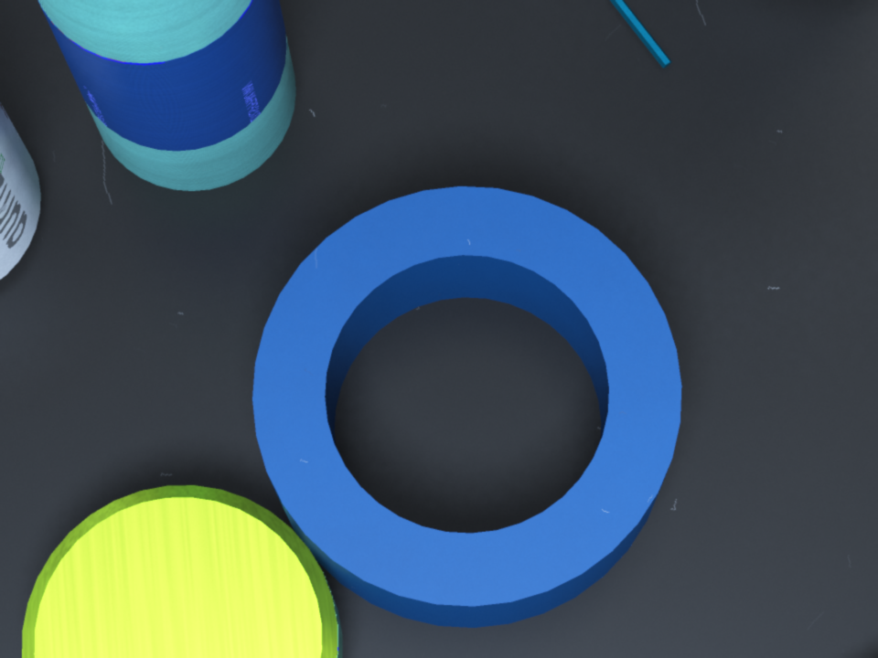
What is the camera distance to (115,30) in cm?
64.4

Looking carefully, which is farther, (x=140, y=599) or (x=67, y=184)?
(x=67, y=184)

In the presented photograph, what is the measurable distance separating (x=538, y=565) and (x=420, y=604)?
34 mm

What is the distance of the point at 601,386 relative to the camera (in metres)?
0.74

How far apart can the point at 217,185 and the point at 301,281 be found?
0.222ft

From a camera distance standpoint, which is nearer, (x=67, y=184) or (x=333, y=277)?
(x=333, y=277)

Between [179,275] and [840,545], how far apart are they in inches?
8.02

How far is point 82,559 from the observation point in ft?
2.36

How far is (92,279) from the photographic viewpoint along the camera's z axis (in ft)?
2.54

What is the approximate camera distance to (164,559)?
0.72m

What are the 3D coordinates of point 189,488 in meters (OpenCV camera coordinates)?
(-0.068, 0.043, 0.726)

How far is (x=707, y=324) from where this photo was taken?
0.77 meters

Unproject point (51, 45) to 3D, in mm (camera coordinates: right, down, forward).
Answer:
(-114, -84, 790)

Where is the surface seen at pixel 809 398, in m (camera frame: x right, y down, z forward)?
(0.106, 0.020, 0.762)

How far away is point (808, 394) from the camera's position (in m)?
0.76

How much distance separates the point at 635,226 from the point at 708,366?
46 millimetres

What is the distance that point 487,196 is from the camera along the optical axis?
727 millimetres

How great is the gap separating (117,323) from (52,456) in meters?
0.04

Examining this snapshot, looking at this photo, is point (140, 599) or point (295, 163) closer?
point (140, 599)

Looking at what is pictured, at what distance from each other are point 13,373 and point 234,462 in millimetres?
69

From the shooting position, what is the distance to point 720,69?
78.5 cm
